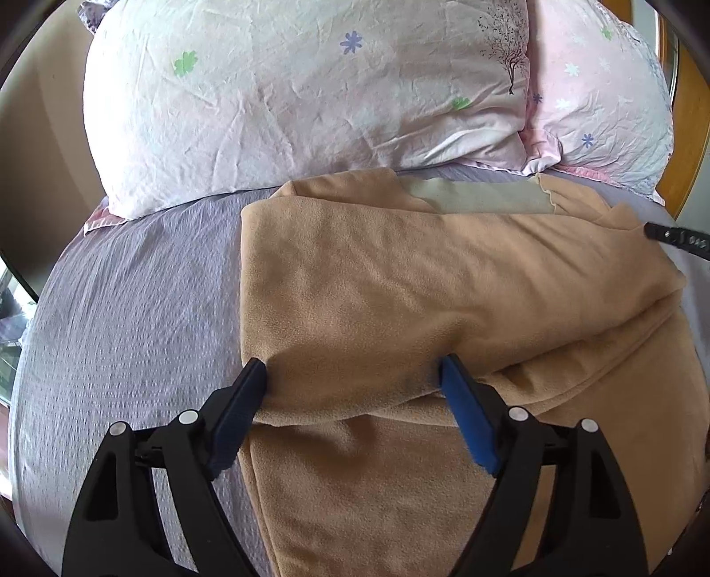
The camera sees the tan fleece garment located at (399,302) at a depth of 15.0 cm.
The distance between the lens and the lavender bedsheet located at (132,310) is 16.9 cm.
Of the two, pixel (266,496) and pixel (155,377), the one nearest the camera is pixel (266,496).
